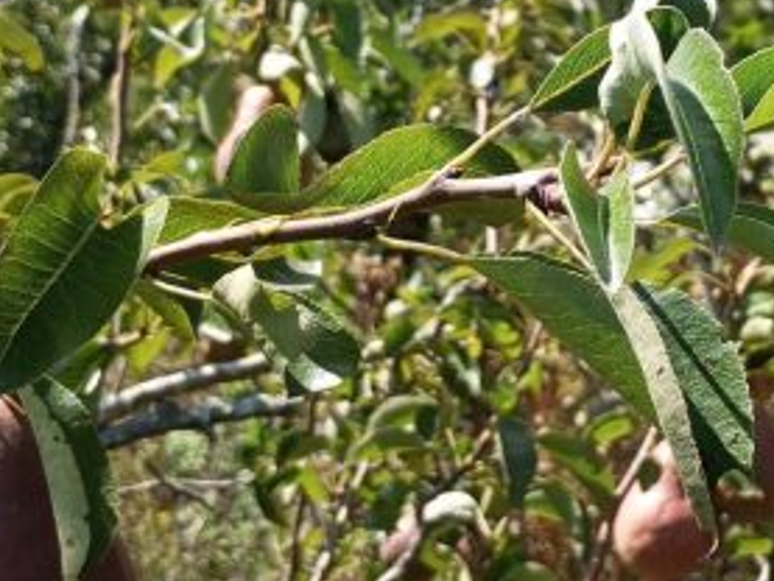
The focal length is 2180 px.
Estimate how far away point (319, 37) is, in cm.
98.9
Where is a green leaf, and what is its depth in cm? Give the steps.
Pixel: (644, 353)
Edge pixels: (490, 255), (750, 434)
Apparent span = sqrt((750 - 490)^2 + (434 - 255)^2) = 316 px
Physical span: about 6.9 cm
Distance from the camera = focal length * physical span / apparent span = 2180 * 6.9 / 316 = 47.6 cm
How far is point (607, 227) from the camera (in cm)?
46.2
